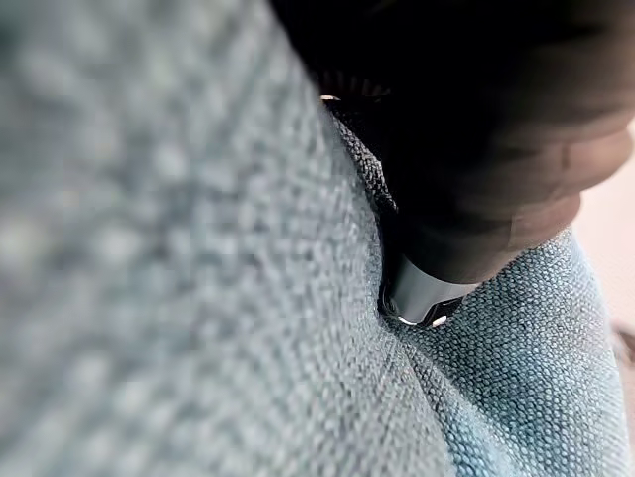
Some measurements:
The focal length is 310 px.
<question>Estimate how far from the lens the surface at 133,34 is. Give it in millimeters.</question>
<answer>About 33 mm from the camera.</answer>
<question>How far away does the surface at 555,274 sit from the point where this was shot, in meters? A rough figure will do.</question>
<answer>Maybe 0.10 m.</answer>
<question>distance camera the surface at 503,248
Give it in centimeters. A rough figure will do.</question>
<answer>I'd estimate 7 cm.</answer>
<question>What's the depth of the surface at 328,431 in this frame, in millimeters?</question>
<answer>Roughly 57 mm from the viewpoint.</answer>
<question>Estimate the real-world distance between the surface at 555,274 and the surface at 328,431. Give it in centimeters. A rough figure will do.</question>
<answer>approx 9 cm</answer>
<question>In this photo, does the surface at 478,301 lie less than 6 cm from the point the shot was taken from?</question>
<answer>no</answer>
